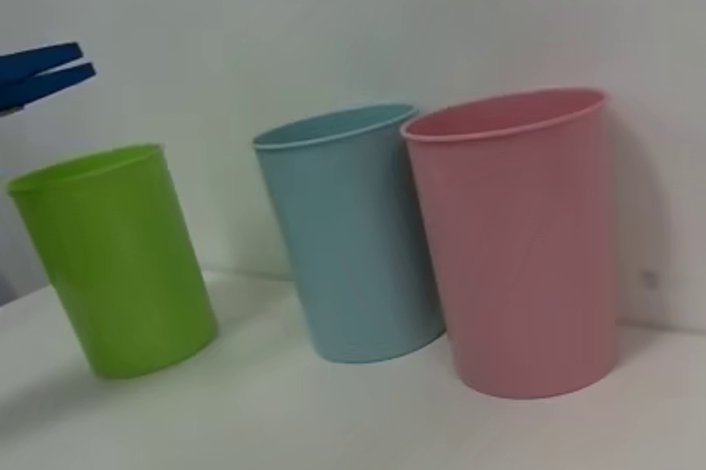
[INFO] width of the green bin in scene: 6 inches
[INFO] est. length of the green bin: 10 inches
